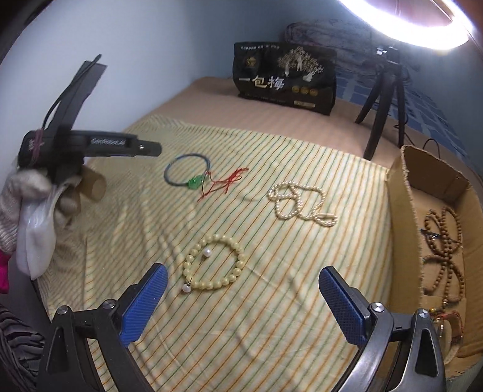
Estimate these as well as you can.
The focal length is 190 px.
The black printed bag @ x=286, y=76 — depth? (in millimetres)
In camera coordinates, the black printed bag @ x=286, y=76 has a depth of 342 millimetres.
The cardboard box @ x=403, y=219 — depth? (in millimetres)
In camera coordinates, the cardboard box @ x=403, y=219 has a depth of 137 millimetres.
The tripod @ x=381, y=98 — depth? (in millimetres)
In camera coordinates, the tripod @ x=381, y=98 has a depth of 210 millimetres.
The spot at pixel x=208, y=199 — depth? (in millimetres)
In camera coordinates, the spot at pixel x=208, y=199 has a depth of 231 millimetres.
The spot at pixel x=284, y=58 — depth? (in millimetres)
In camera coordinates, the spot at pixel x=284, y=58 has a depth of 314 millimetres.
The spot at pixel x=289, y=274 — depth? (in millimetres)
In camera coordinates, the spot at pixel x=289, y=274 has a depth of 160 millimetres.
